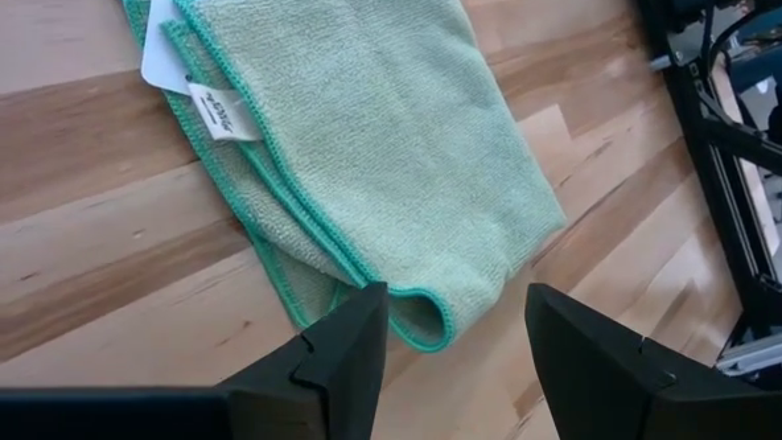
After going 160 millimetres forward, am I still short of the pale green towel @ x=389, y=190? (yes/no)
No.

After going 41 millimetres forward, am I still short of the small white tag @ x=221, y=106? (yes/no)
Yes.

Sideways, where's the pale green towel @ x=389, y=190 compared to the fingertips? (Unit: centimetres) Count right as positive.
-3.0

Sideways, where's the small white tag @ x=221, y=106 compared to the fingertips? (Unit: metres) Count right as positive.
-0.097

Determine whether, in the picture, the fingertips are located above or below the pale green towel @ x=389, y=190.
Below.

